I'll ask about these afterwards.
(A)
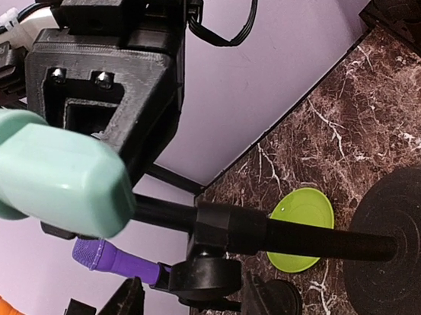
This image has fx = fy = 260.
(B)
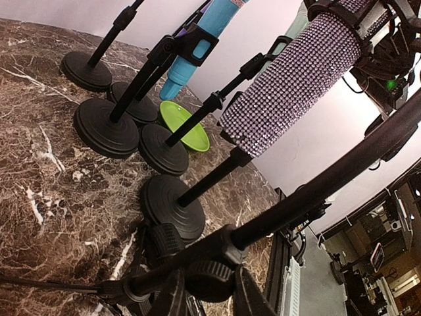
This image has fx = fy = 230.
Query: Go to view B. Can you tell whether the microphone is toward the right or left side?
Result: right
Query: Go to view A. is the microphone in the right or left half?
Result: left
